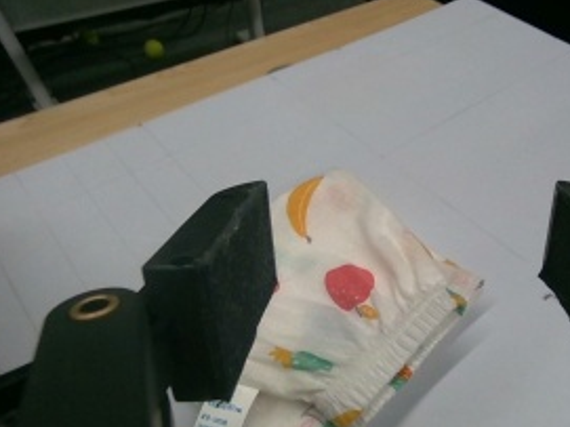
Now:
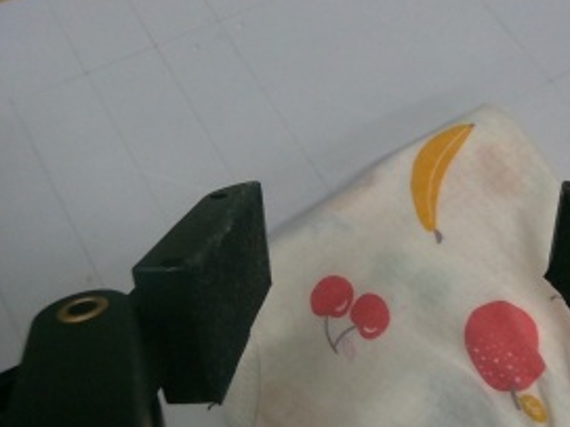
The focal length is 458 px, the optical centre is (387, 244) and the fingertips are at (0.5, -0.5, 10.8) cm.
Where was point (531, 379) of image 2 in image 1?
[365, 297]
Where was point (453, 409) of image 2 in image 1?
[319, 324]
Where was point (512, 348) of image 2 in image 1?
[355, 286]
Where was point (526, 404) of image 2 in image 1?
[364, 310]
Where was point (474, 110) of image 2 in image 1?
[325, 171]
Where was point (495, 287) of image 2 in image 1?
[345, 260]
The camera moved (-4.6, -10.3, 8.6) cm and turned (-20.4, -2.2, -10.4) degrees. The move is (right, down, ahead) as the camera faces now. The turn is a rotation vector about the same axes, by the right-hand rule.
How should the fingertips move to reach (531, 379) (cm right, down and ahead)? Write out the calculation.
In image 1: (365, 297)
Lens distortion: small
Without the rotation = (365, 297) rotated by (20.4, 2.2, 10.4) degrees = (388, 129)
Shift in y = 129 - 379 = -250 px
Pixels from centre = 129 - 244 = -115 px
Depth = (focal length * move down - pixels from centre * move ahead) / shift = (458 * (-10.3) - (-115) * 8.6) / (-250) = (-4717.4 - (-989)) / (-250) = -3728.4 / (-250) = 14.9 cm
Right of the camera = (x - centre x) * depth / focal length = (531 - 387) * 14.9 / 458 = 4.7 cm
Down from the camera = (y - centre y) * depth / focal length = (379 - 244) * 14.9 / 458 = 4.4 cm
From the fingertips = (right, down, depth) - fingertips = (4.7, 4.4, 14.9) - (0.5, -0.5, 10.8) = (4.2, 4.9, 4.1) cm
Between the fingers? no
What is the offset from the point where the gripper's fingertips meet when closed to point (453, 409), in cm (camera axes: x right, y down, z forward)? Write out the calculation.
In image 1: (319, 324)
Lens distortion: small
Without the rotation = (319, 324) rotated by (20.4, 2.2, 10.4) degrees = (338, 148)
Shift in y = 148 - 409 = -261 px
Pixels from centre = 148 - 244 = -96 px
Depth = (focal length * move down - pixels from centre * move ahead) / shift = (458 * (-10.3) - (-96) * 8.6) / (-261) = (-4717.4 - (-825.6)) / (-261) = -3891.8 / (-261) = 14.9 cm
Right of the camera = (x - centre x) * depth / focal length = (453 - 387) * 14.9 / 458 = 2.1 cm
Down from the camera = (y - centre y) * depth / focal length = (409 - 244) * 14.9 / 458 = 5.4 cm
From the fingertips = (right, down, depth) - fingertips = (2.1, 5.4, 14.9) - (0.5, -0.5, 10.8) = (1.6, 5.9, 4.1) cm
Between the fingers? no
